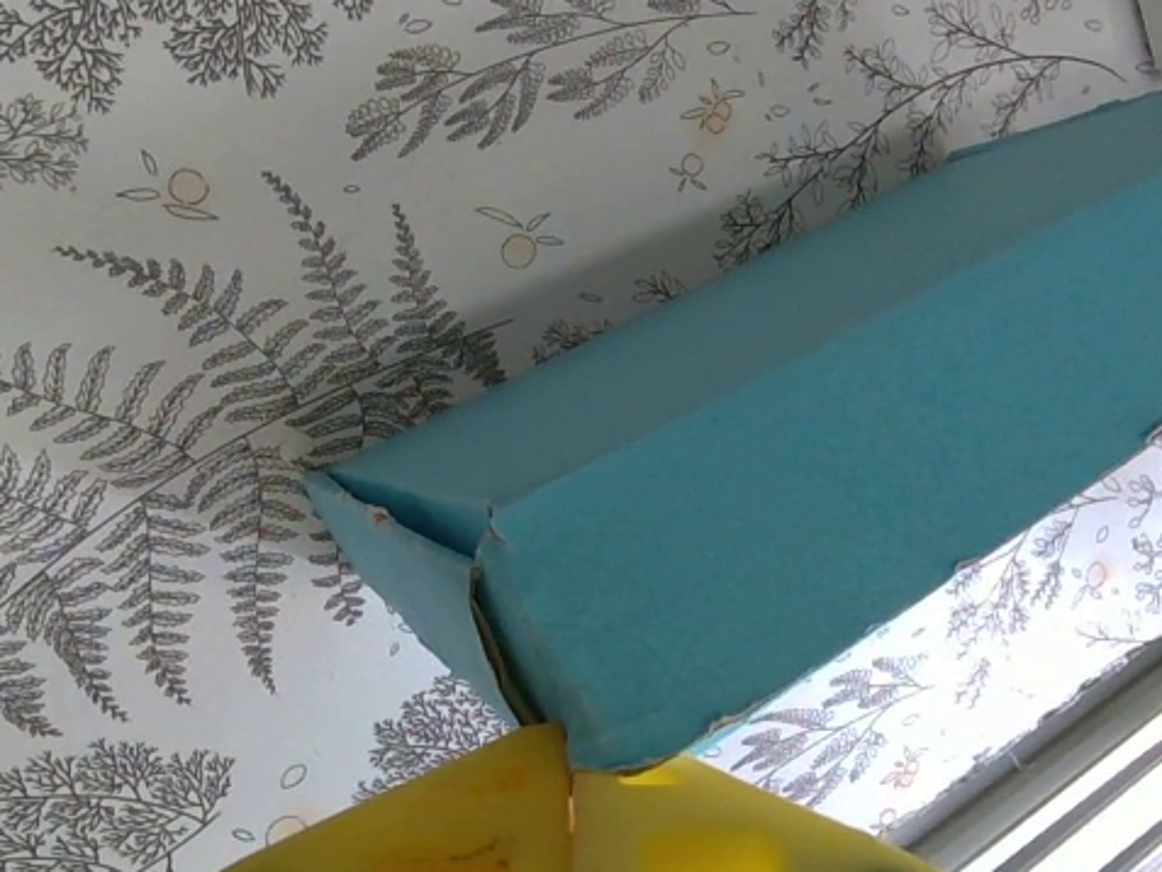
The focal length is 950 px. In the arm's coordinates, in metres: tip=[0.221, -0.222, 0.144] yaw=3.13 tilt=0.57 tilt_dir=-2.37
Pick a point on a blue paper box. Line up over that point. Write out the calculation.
Blue paper box: pixel (658, 524)
Spot straight below the gripper: (502, 709)
Error right in the image ≈ 0.015 m
Error up in the image ≈ 0.022 m
Image right, in the arm's axes = (cos(yaw), sin(yaw)) = (cos(3.13), sin(3.13)) = (-1.000, 0.012)
Image up, in the arm's axes = (-sin(yaw), cos(yaw)) = (-0.012, -1.000)
Move = error right × image right + error up × image up = 0.015 × (-1.000, 0.012) + 0.022 × (-0.012, -1.000) = (-0.015, -0.022) m
Target = tip + move = (0.221, -0.222) + (-0.015, -0.022) = (0.206, -0.244) m
Length of the move = √((-0.015)² + (-0.022)²) = 0.027 m
Already lined up (within 0.02 m)? 0.027 ≥ 0.02, so no
